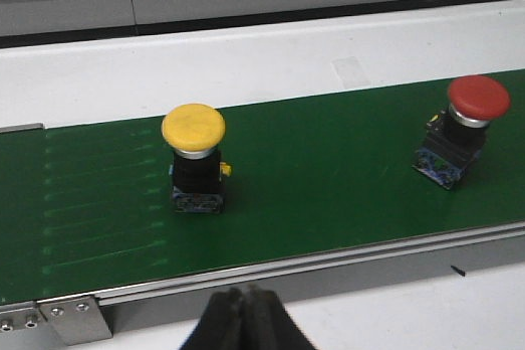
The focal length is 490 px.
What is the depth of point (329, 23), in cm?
58.8
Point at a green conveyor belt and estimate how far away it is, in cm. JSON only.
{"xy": [55, 212], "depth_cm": 34.6}
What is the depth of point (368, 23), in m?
0.59
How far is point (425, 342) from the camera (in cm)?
37.0
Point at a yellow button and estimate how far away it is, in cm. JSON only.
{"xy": [194, 127], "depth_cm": 29.1}
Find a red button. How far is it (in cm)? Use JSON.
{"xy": [477, 97], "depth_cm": 31.3}
